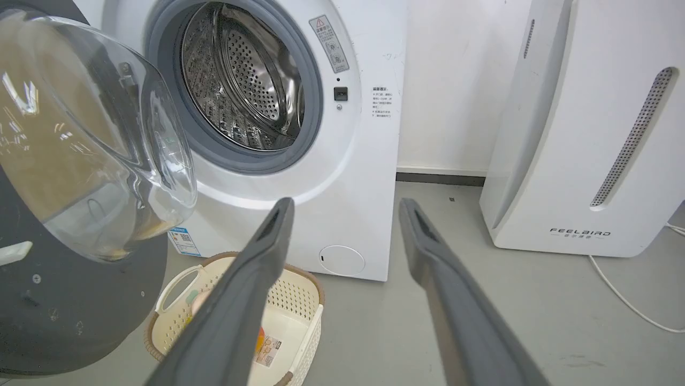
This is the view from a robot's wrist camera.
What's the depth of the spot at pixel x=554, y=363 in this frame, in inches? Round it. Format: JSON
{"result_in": 20}
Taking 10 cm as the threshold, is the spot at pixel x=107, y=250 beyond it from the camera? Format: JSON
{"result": true}
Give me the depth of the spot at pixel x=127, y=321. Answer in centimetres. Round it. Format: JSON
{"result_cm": 27}
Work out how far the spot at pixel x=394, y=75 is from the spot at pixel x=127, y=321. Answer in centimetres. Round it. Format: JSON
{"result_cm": 44}
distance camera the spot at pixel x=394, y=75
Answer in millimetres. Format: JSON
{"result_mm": 383}
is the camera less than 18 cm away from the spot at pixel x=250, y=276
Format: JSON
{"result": true}
